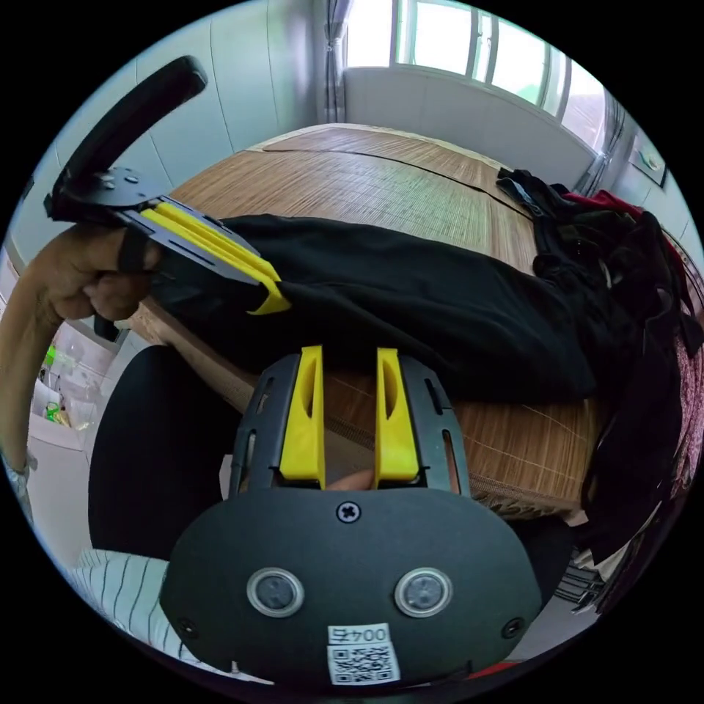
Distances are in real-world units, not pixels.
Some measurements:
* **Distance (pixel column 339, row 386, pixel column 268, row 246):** 216 millimetres.
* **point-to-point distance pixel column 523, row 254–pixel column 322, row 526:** 569 millimetres.
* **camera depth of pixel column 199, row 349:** 222 millimetres.
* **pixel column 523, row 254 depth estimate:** 333 millimetres.
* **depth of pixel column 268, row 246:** 246 millimetres.
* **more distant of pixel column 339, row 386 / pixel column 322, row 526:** Pixel column 339, row 386.
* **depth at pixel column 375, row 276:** 233 millimetres.
